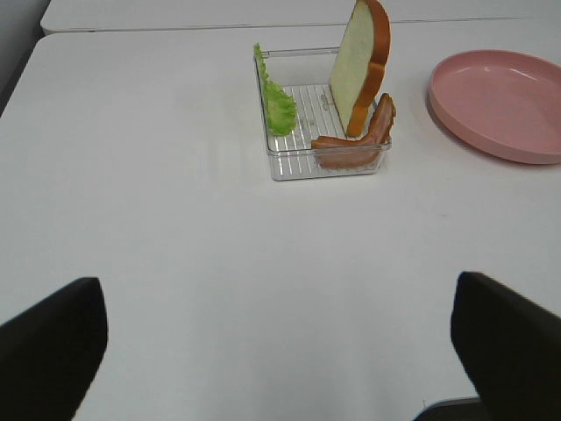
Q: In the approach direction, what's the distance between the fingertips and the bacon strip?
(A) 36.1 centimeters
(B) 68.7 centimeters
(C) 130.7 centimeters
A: A
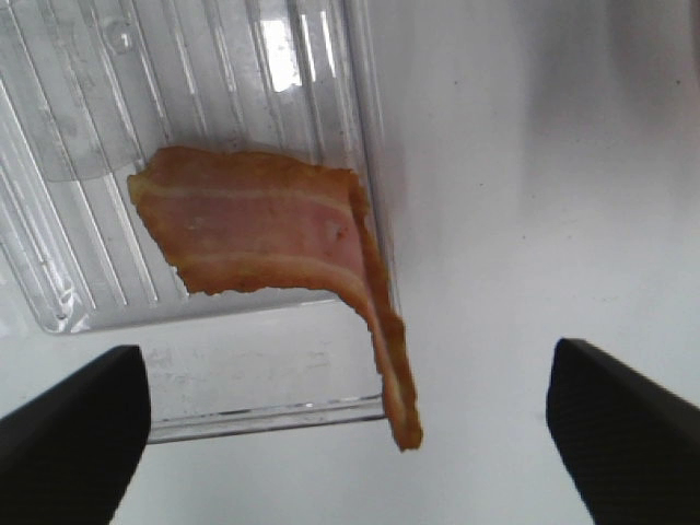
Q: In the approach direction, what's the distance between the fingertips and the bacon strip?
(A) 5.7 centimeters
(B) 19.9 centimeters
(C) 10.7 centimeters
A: A
